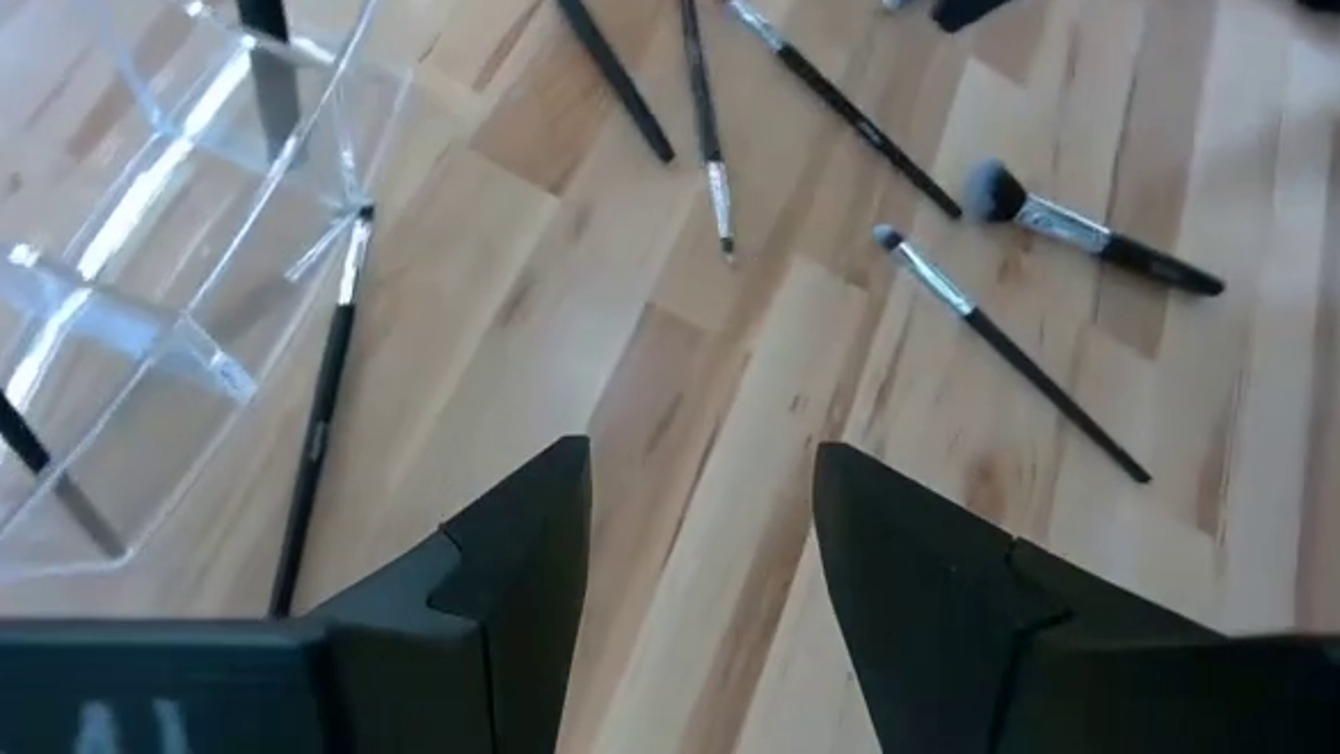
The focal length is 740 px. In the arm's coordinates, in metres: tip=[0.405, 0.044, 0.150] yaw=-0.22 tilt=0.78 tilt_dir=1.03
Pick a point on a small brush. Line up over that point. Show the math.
Small brush: pixel (998, 202)
Spot straight below the gripper: (555, 566)
Gap right in the picture ~ 0.176 m
Gap up in the picture ~ 0.150 m
Picture right, in the arm's axes = (cos(yaw), sin(yaw)) = (cos(-0.22), sin(-0.22)) = (0.976, -0.218)
Picture up, in the arm's axes = (-sin(yaw), cos(yaw)) = (0.218, 0.976)
Move = gap right * picture right + gap up * picture up = 0.176 * (0.976, -0.218) + 0.150 * (0.218, 0.976) = (0.204, 0.108) m
New position = tip + move = (0.405, 0.044) + (0.204, 0.108) = (0.609, 0.152) m
Length of the move = sqrt(0.204**2 + 0.108**2) = 0.231 m
Already lined up (within 0.02 m)? 0.231 >= 0.02, so no
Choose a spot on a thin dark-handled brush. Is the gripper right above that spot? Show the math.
Thin dark-handled brush: pixel (890, 241)
Spot straight below the gripper: (555, 566)
Gap right in the picture ~ 0.129 m
Gap up in the picture ~ 0.131 m
Picture right, in the arm's axes = (cos(yaw), sin(yaw)) = (cos(-0.22), sin(-0.22)) = (0.976, -0.218)
Picture up, in the arm's axes = (-sin(yaw), cos(yaw)) = (0.218, 0.976)
Move = gap right * picture right + gap up * picture up = 0.129 * (0.976, -0.218) + 0.131 * (0.218, 0.976) = (0.154, 0.100) m
New position = tip + move = (0.405, 0.044) + (0.154, 0.100) = (0.559, 0.144) m
Length of the move = sqrt(0.154**2 + 0.100**2) = 0.184 m
Lined up (within 0.02 m)? 0.184 >= 0.02, so no
